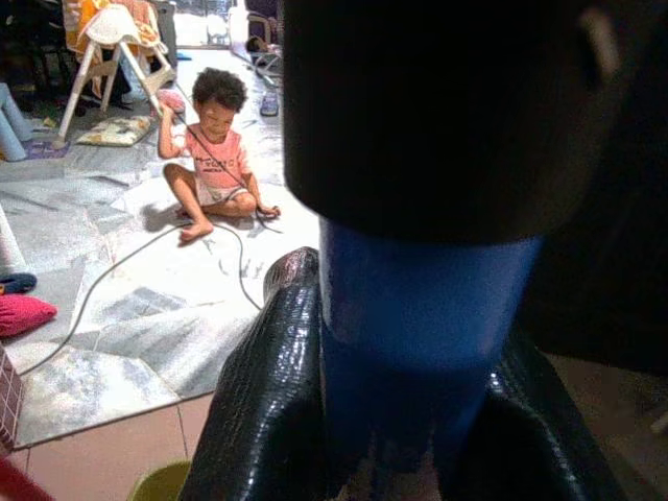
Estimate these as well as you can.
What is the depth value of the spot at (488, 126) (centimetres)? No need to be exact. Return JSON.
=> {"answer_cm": 4}
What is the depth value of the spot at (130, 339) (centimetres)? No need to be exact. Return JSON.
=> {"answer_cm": 112}
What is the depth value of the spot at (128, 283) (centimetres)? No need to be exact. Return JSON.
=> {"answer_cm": 130}
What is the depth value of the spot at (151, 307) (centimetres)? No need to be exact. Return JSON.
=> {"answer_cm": 122}
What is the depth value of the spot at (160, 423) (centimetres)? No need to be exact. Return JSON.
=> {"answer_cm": 93}
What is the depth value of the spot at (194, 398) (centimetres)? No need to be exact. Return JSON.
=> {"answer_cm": 98}
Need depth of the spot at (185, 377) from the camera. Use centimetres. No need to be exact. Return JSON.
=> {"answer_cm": 103}
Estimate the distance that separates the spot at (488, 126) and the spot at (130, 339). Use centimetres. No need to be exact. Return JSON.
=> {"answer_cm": 124}
